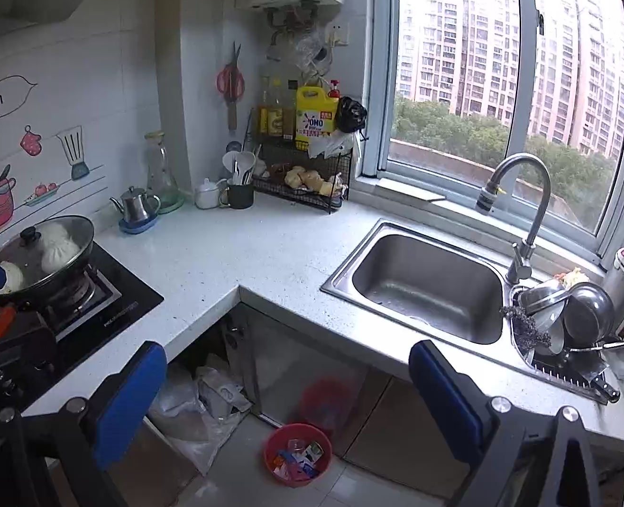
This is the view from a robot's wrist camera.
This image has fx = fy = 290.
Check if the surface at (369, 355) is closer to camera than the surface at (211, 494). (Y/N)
Y

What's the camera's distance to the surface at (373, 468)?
831 mm

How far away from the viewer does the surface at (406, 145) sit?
976 mm

